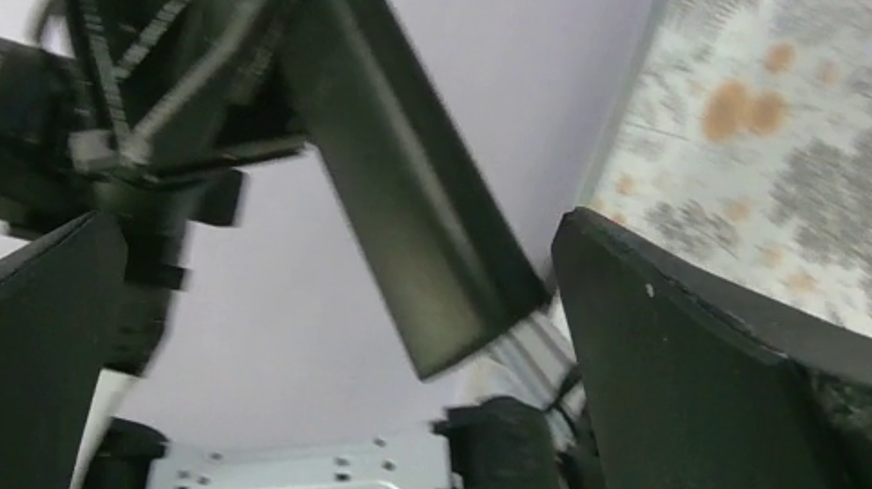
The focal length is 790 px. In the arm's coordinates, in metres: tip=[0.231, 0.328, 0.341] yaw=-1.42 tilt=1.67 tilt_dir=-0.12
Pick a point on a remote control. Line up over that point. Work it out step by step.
Remote control: pixel (394, 151)
Spot straight below the gripper: (366, 235)
Offset right in the picture ≈ 0.019 m
Offset up in the picture ≈ 0.001 m
Picture right, in the arm's axes = (cos(yaw), sin(yaw)) = (cos(-1.42), sin(-1.42)) = (0.150, -0.989)
Picture up, in the arm's axes = (-sin(yaw), cos(yaw)) = (0.989, 0.150)
Move = offset right × picture right + offset up × picture up = 0.019 × (0.150, -0.989) + 0.001 × (0.989, 0.150) = (0.004, -0.019) m
Target = tip + move = (0.231, 0.328) + (0.004, -0.019) = (0.235, 0.309) m
Length of the move = √(0.004² + (-0.019)²) = 0.019 m
Already lined up (within 0.02 m)? 0.019 < 0.02, so yes
